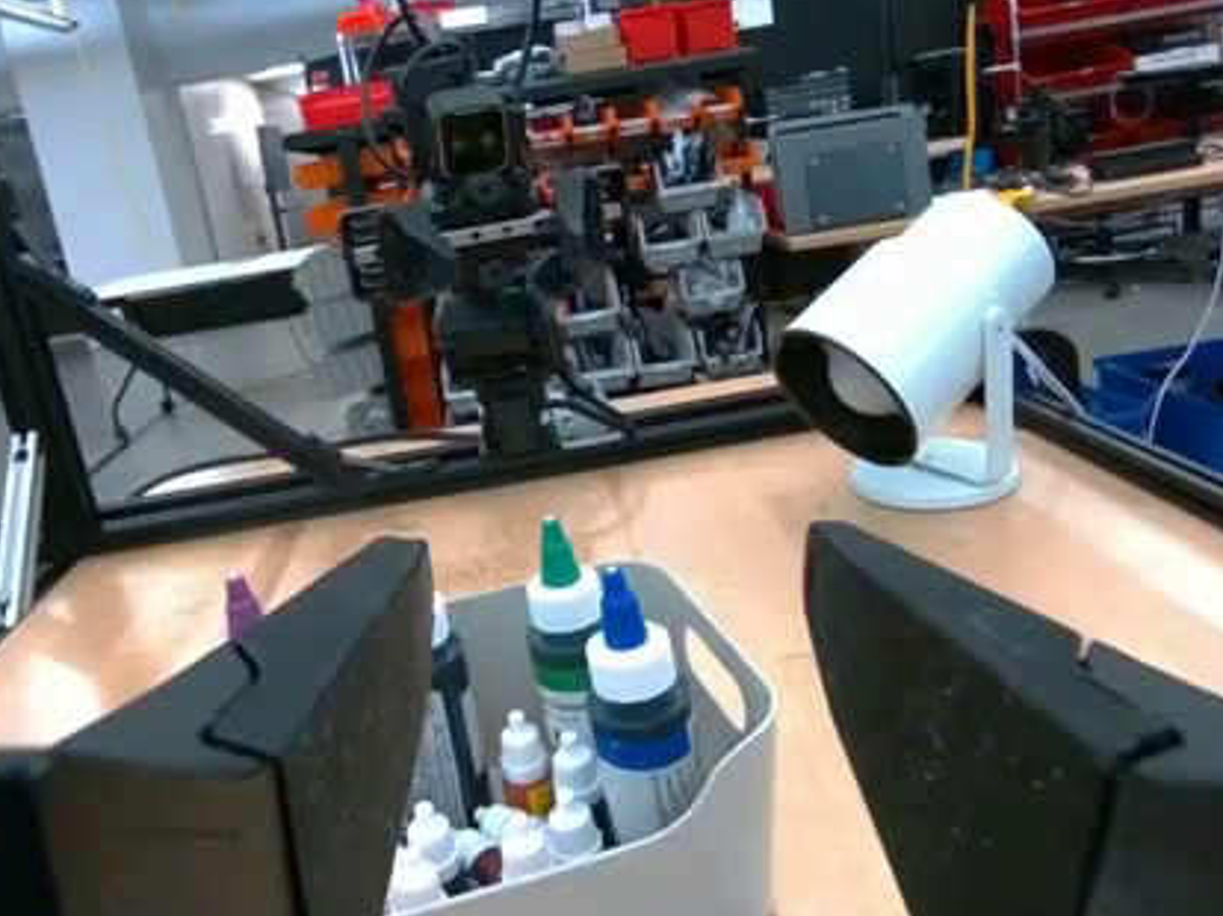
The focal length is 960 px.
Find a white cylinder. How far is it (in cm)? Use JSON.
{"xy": [884, 347], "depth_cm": 54.4}
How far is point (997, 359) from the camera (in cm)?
55.4
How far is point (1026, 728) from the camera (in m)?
0.066
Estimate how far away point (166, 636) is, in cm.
59.2
